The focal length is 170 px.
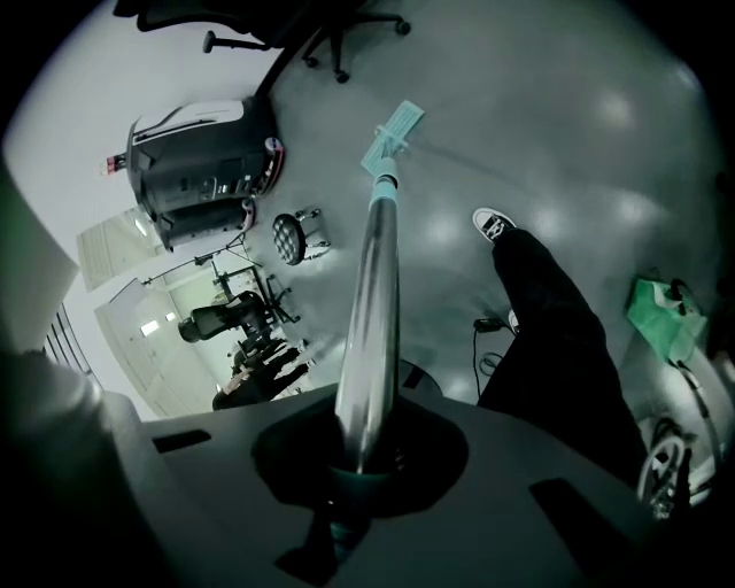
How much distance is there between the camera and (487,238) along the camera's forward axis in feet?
1.92

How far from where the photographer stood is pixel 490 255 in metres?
0.60

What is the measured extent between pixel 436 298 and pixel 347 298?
665 millimetres

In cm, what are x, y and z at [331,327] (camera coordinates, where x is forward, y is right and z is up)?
(163.0, -35.1, -31.6)

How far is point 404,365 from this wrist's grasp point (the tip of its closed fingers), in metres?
1.19

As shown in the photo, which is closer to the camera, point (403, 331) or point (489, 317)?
point (489, 317)

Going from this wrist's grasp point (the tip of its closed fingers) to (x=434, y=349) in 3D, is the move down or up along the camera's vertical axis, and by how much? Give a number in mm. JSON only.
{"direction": "down", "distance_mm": 275}

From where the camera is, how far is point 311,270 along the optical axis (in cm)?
142.0

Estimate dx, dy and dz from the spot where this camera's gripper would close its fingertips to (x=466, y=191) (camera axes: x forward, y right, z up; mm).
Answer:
(450, 388, 453)

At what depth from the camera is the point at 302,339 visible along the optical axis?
7.627 ft

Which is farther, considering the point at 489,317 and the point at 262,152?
the point at 262,152

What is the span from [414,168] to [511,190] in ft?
1.31

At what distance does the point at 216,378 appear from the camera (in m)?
4.78

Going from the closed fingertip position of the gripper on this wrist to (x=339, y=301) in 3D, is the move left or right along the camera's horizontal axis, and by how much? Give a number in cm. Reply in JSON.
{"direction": "left", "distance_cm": 21.8}

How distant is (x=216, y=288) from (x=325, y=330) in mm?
1958

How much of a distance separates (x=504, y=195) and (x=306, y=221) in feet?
3.97

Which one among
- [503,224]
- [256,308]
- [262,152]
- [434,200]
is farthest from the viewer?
[256,308]

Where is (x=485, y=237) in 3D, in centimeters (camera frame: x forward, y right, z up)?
(58.8, 46.2, 22.8)

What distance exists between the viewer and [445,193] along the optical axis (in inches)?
24.00

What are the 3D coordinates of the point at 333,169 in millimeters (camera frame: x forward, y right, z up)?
(864, -197, 727)

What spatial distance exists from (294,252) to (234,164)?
0.79 metres

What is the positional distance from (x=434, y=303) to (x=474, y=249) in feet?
1.10

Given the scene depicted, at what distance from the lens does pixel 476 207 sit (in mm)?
562

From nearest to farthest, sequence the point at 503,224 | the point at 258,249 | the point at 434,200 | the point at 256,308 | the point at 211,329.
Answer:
the point at 503,224, the point at 434,200, the point at 211,329, the point at 256,308, the point at 258,249

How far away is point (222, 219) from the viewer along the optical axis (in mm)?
1500

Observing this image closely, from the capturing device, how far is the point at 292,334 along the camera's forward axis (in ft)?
8.30
